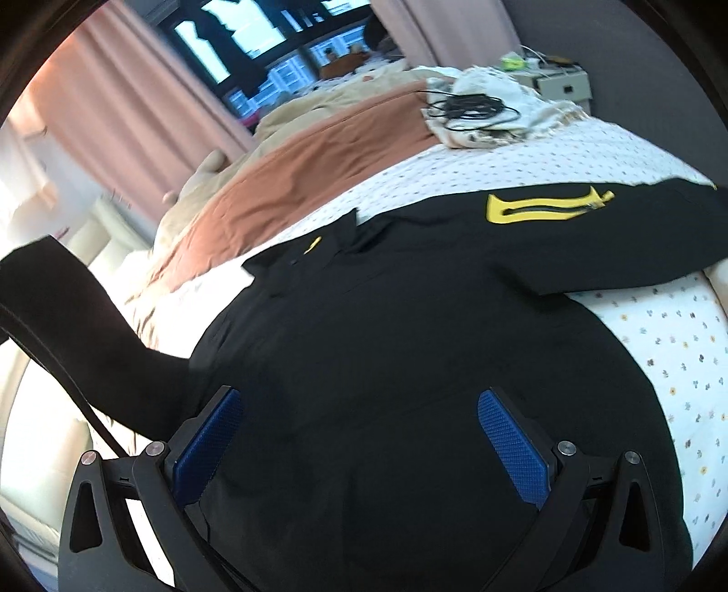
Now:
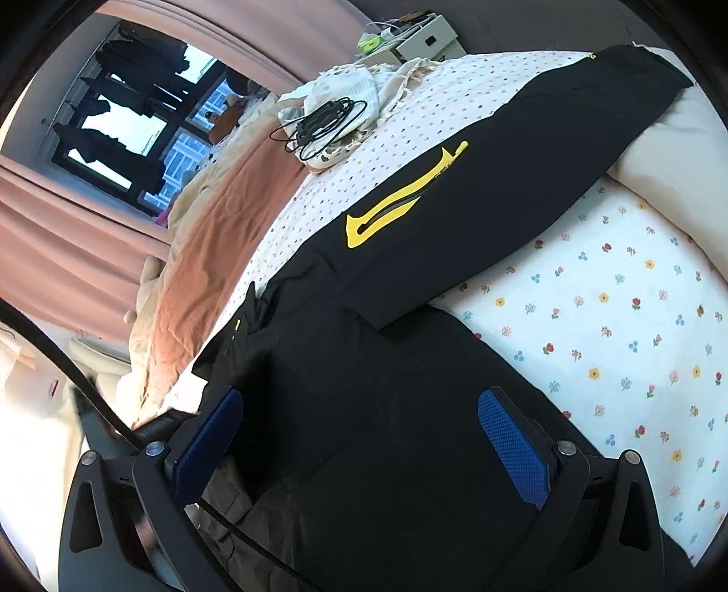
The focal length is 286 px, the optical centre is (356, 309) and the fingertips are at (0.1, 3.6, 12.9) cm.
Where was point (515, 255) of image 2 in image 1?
[639, 290]
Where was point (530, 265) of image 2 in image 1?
[646, 302]
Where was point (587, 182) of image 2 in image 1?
[690, 269]
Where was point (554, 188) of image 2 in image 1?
[673, 260]
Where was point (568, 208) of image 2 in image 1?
[676, 279]
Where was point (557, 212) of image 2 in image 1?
[668, 278]
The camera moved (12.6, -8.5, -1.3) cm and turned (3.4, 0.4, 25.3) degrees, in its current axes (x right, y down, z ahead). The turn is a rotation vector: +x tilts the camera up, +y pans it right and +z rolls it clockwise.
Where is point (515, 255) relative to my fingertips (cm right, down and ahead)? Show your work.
Same point in image 1: (639, 290)
Lens distortion: too large to triangulate
Estimated depth: about 19.9 cm
Right of the camera: about 12.6 cm
Down from the camera: about -4.3 cm
Offset = (right, down, depth) - fingertips = (12.6, -4.3, 19.9) - (0.1, 3.6, 12.9) = (12.5, -7.9, 7.0) cm
Is that point where the fingertips would close? no
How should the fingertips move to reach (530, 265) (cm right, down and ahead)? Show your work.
Same point in image 1: (646, 302)
Lens distortion: too large to triangulate
Estimated depth: about 18.7 cm
Right of the camera: about 13.2 cm
Down from the camera: about -3.3 cm
Offset = (right, down, depth) - fingertips = (13.2, -3.3, 18.7) - (0.1, 3.6, 12.9) = (13.1, -6.9, 5.8) cm
Is that point where the fingertips would close? no
